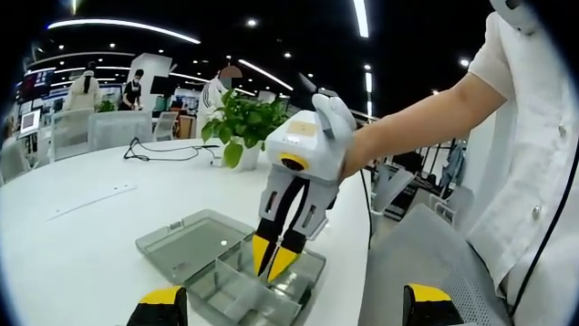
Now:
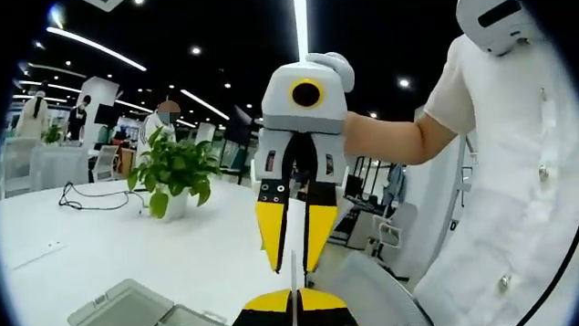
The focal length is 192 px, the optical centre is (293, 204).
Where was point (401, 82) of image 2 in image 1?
[462, 61]
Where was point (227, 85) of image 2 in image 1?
[287, 55]
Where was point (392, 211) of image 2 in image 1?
[449, 193]
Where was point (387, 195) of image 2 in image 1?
[445, 176]
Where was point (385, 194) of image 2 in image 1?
[443, 174]
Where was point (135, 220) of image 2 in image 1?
[206, 169]
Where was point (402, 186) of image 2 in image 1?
[461, 169]
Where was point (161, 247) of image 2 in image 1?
[236, 190]
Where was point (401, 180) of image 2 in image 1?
[460, 162]
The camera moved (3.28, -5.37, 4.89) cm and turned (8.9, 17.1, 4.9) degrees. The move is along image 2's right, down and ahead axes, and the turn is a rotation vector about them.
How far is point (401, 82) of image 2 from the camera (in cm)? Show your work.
In image 1: (462, 61)
Lens distortion: too large to triangulate
Depth ~ 227.9 cm
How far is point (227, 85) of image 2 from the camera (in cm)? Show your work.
In image 1: (287, 55)
Lens distortion: too large to triangulate
Depth ~ 371.4 cm
